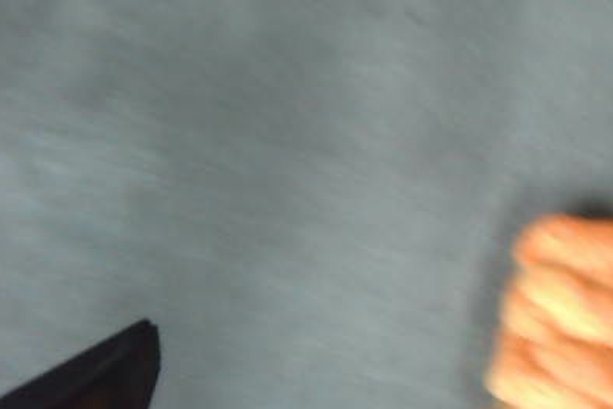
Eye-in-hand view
distance left right from fingers to the bread? Answer in a sentence.
Answer: That's 6.0 cm right.
Am I supposed to move up or down in my camera frame to point at the bread? Answer in a sentence.
Answer: I'd say down.
What's the z-distance of the bread from the camera? Tell me briefly.
Answer: Close to 24.8 cm.
